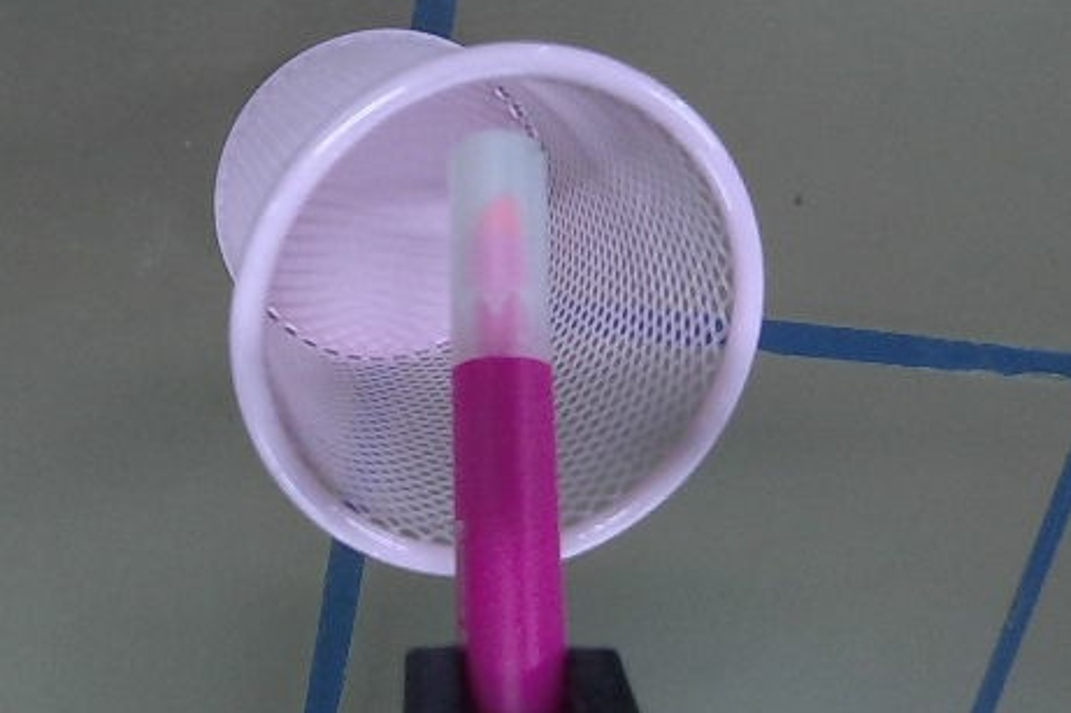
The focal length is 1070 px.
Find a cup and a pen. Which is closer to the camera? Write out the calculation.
Cup: at (716, 268), depth ≈ 18.6 cm
Pen: at (509, 444), depth ≈ 15.7 cm
Depths: 15.7 < 18.6
Closer to the camera: pen
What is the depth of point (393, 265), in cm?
26.3
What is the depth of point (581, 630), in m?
0.322
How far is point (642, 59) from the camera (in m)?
0.268
